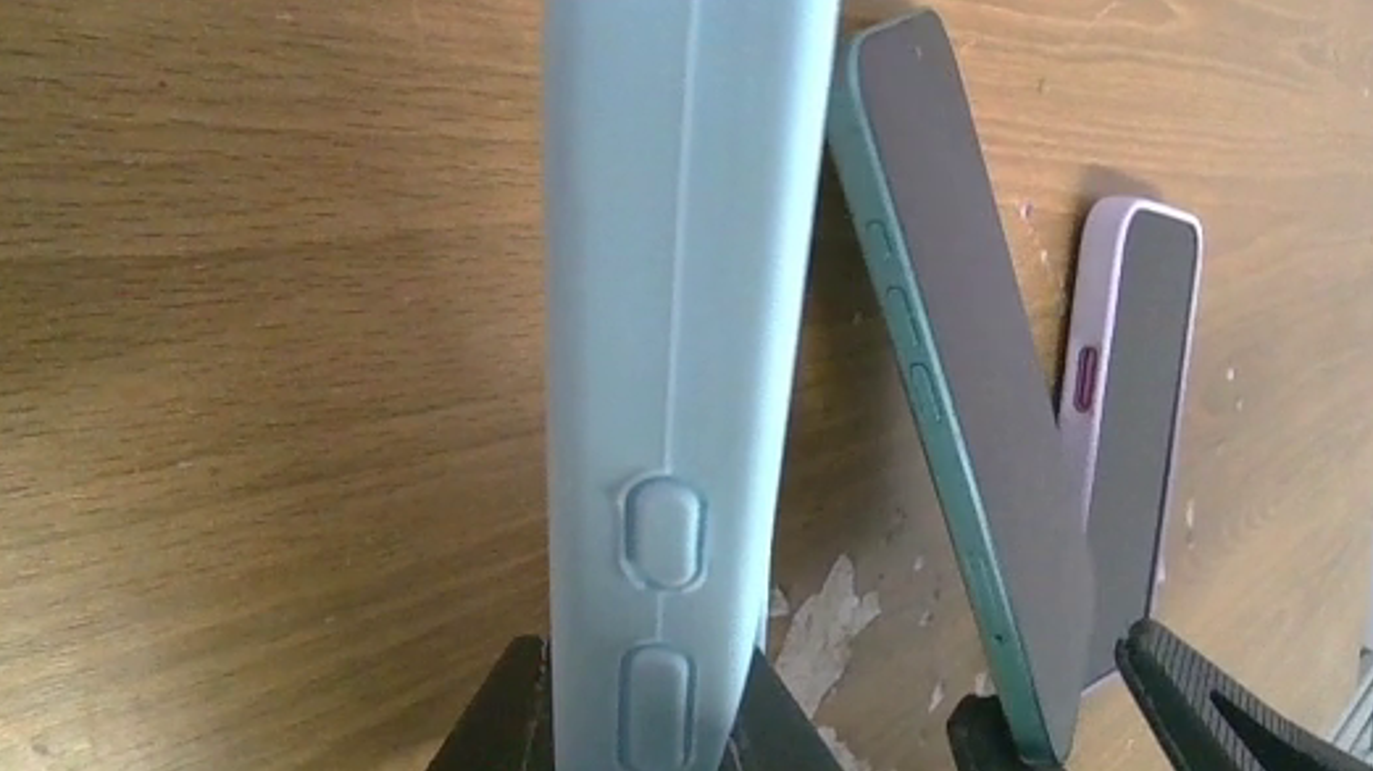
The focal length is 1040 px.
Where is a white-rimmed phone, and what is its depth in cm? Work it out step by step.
Pixel: (1140, 251)
Edge pixels: (1089, 666), (1147, 201)
Size in the image = sqrt((1147 - 1089)^2 + (666 - 201)^2) = 469 px
Physical size: about 14.0 cm
Depth = focal length * physical size / size in the image = 1040 * 14.0 / 469 = 31.0 cm
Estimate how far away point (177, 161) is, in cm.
12.2
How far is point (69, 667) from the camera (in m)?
0.120
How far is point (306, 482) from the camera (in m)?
0.138
